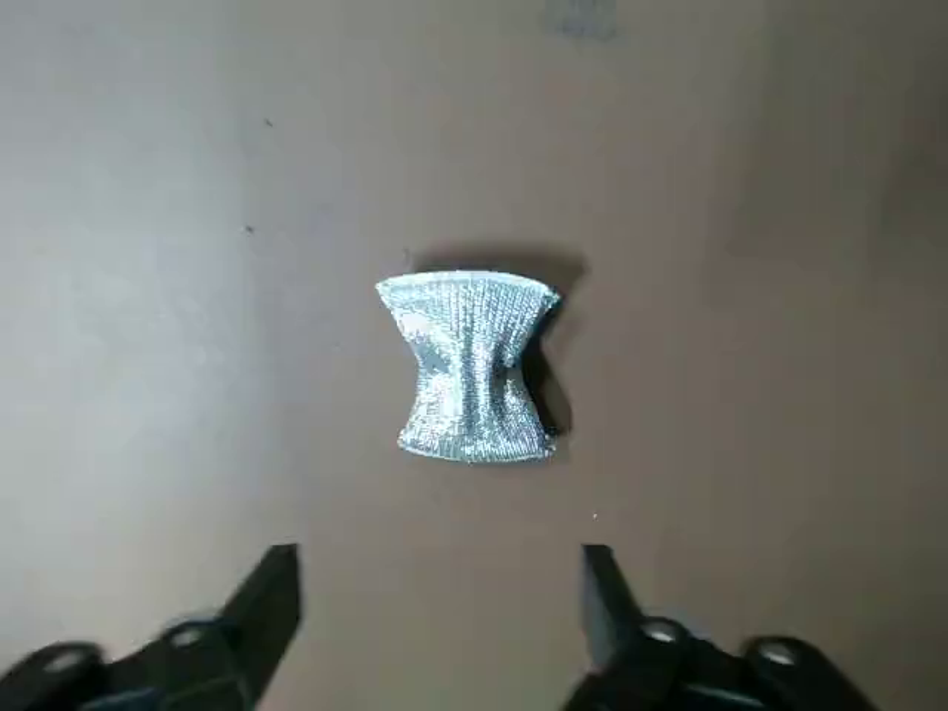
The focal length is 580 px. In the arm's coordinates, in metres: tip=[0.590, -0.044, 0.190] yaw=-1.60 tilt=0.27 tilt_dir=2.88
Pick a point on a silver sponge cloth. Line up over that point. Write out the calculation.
Silver sponge cloth: pixel (470, 366)
Going straight down, the gripper lands at: (480, 344)
Offset right in the picture ≈ -0.006 m
Offset up in the picture ≈ -0.012 m
Picture right, in the arm's axes = (cos(yaw), sin(yaw)) = (cos(-1.60), sin(-1.60)) = (-0.029, -1.000)
Picture up, in the arm's axes = (-sin(yaw), cos(yaw)) = (1.000, -0.029)
Move = offset right * picture right + offset up * picture up = -0.006 * (-0.029, -1.000) + (-0.012) * (1.000, -0.029) = (-0.012, 0.006) m
Target = tip + move = (0.590, -0.044) + (-0.012, 0.006) = (0.578, -0.038) m
Length of the move = sqrt((-0.012)^2 + 0.006^2) = 0.013 m
Lined up before the move (within 0.02 m)? 0.013 < 0.02, so yes
